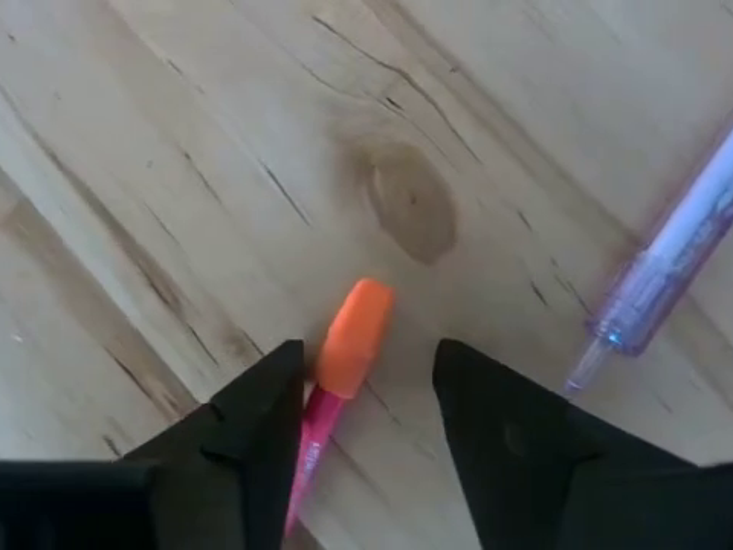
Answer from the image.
- measured distance the purple pen at <698, 229> to the point at <359, 336>: 63 mm
- lens-to-purple pen at <698, 229> distance: 91 mm
- the point at <385, 135> camera depth: 96 mm
- range to the point at <422, 459>: 95 mm
